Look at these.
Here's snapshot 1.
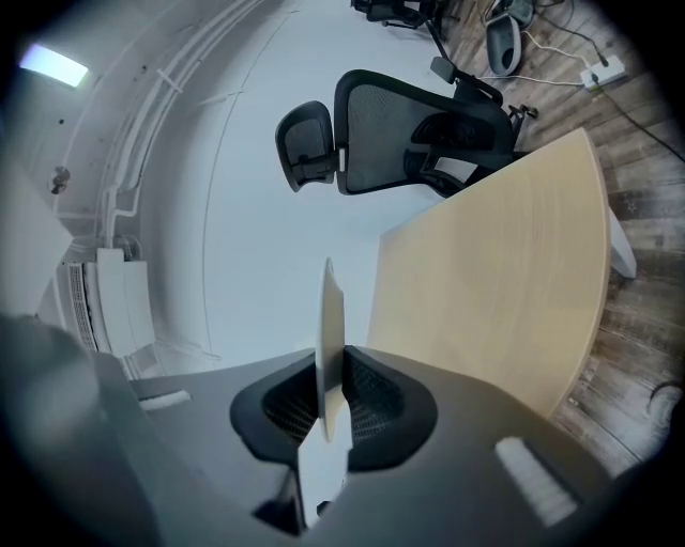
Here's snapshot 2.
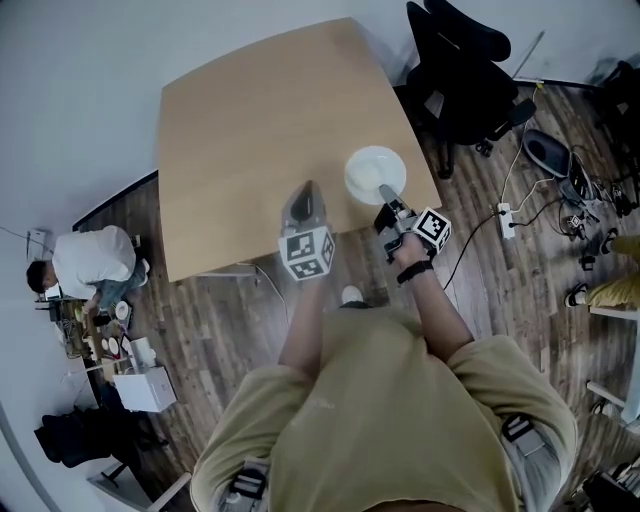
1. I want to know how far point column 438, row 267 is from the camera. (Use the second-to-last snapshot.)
Point column 438, row 267 sits 0.312 m from the camera.
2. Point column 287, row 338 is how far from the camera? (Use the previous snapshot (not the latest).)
The depth of point column 287, row 338 is 1.150 m.
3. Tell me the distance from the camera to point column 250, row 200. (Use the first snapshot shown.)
The camera sees point column 250, row 200 at a depth of 1.053 m.
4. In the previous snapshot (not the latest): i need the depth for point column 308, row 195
The scene depth at point column 308, row 195 is 1.017 m.
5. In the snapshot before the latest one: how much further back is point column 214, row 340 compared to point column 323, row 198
Depth-wise, point column 214, row 340 exceeds point column 323, row 198 by 0.225 m.
